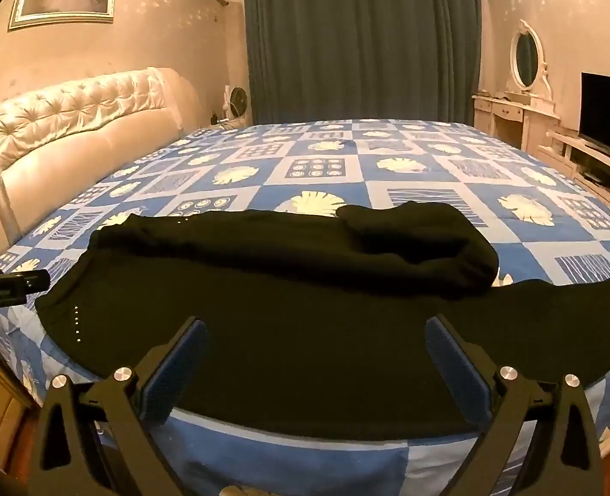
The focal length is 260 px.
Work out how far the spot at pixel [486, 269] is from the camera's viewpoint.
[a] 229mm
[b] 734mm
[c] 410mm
a
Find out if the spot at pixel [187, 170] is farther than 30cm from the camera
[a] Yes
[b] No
a
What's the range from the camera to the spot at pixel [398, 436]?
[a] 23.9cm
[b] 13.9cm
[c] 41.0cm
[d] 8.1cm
b
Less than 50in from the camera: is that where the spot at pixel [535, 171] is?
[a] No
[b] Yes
b
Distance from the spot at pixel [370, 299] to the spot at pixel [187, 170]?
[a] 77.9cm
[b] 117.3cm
a
